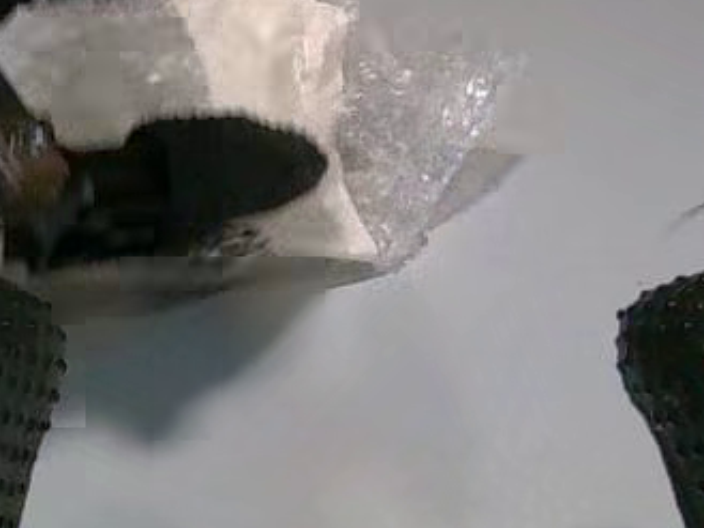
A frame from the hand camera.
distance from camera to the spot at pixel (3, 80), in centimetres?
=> 13.8 cm
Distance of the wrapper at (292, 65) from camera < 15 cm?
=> no
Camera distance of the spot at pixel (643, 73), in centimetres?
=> 29.7 cm
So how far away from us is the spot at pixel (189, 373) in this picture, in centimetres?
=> 19.3 cm
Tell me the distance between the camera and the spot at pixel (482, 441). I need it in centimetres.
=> 17.7 cm
